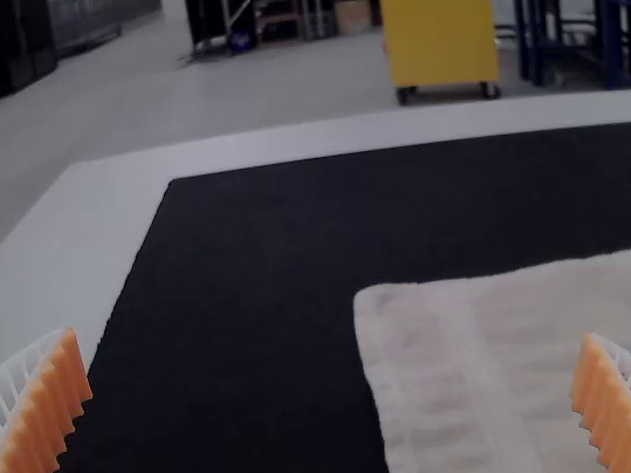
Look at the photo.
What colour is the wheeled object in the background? The wheeled object is yellow.
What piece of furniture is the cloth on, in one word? Table
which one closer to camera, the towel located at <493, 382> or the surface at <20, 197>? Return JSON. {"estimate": "towel located at <493, 382>"}
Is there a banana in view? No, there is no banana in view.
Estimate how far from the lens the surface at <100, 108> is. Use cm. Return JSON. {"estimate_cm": 586.7}
